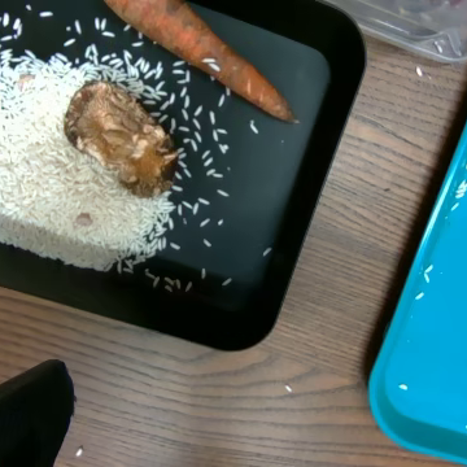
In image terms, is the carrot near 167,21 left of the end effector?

yes

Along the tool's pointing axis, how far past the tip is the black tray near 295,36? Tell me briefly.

Something like 19.3 cm.

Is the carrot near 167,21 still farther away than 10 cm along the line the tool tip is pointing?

yes

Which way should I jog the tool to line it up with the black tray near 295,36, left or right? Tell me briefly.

For the black tray near 295,36, it's right.

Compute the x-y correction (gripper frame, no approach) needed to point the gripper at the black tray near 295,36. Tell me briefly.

It's 1.2 cm right and 6.8 cm up.

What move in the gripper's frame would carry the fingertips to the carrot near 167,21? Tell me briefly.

Go 5.5 cm left, 7.6 cm up and 17.2 cm forward.

